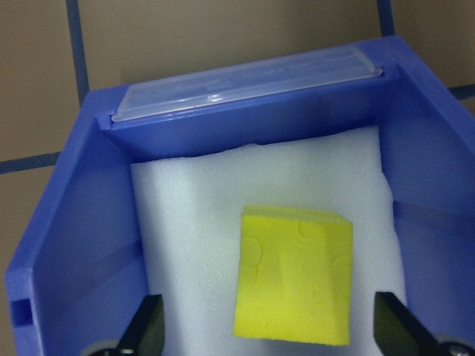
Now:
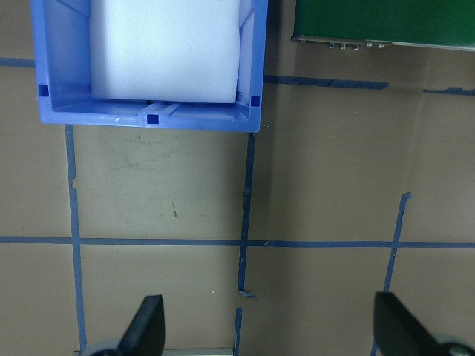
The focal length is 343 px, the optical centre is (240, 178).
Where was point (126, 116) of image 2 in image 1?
out of view
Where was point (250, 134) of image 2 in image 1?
out of view
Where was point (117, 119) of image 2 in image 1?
out of view
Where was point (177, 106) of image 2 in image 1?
out of view
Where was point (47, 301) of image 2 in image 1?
out of view
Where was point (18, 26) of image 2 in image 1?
out of view
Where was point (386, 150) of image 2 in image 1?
out of view
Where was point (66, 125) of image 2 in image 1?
out of view
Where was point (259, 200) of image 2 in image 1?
out of view
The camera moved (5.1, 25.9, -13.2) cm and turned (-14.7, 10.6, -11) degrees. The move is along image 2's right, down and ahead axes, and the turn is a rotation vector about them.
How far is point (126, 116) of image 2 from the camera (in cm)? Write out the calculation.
In image 1: out of view, so can't triangulate
Estimated depth ~ 31.7 cm
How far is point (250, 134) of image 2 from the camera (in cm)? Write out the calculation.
In image 1: out of view, so can't triangulate
Estimated depth ~ 47.1 cm
